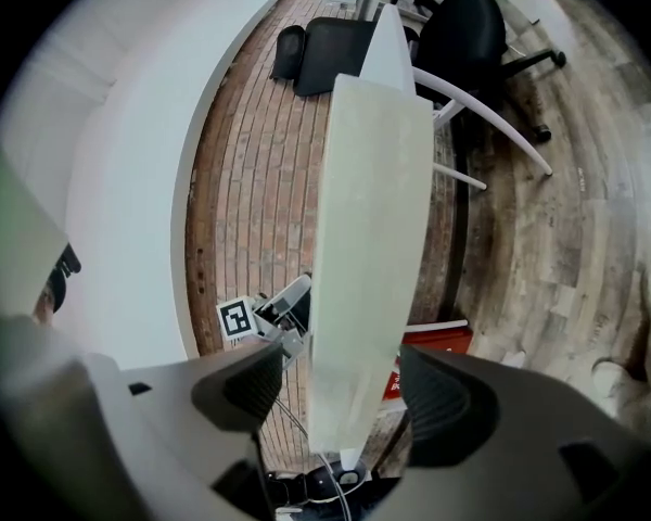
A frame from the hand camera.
Question: What's the distance from my viewpoint to the red box at [447, 339]?
Answer: Approximately 71.0 cm

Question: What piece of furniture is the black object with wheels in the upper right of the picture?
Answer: An office chair

Question: Tell me how far into the scene the spot at [249, 180] sits, measured from the camera.
Answer: Approximately 65.9 cm

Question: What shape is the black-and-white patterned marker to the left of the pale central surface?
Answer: The marker is square.

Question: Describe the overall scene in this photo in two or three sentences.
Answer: A wide-angle view between two dark-tipped gripper fingers shows a long, pale board-like surface running up the middle of the picture. Around it are a brick-patterned surface, a white curved-looking surface on the left and wood-look flooring on the right. Black chair parts are at the top, and a device with a black-and-white square marker sits left of the pale surface.

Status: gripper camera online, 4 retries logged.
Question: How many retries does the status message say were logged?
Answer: The status message says 4 retries were logged.

